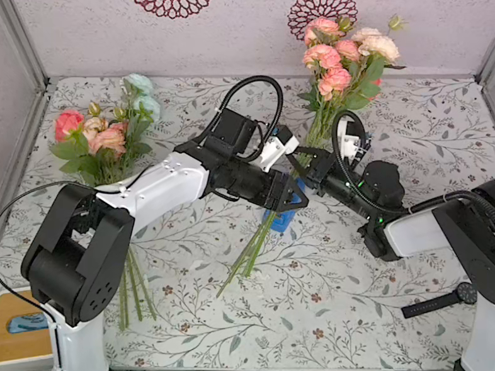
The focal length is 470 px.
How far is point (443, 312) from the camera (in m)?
0.86
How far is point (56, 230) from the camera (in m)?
0.51
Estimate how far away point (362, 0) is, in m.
1.11
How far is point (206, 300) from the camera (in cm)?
87.0
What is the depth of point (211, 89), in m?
1.23
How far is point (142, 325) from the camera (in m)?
0.84
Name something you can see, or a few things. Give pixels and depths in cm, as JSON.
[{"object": "mixed pastel flower bouquet", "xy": [101, 146], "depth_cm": 100.9}]
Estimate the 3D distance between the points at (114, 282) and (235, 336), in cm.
38.7
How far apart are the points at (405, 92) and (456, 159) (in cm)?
21.8
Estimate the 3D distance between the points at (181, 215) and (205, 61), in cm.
44.5
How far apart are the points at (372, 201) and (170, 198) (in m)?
0.33
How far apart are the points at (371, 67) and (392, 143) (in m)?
0.28
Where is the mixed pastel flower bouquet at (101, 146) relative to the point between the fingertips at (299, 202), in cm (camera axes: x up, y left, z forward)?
9.6, 41.0, 14.4
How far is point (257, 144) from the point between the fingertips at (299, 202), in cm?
14.3
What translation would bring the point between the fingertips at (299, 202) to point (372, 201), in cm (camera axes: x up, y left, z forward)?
2.1, -10.3, -11.4
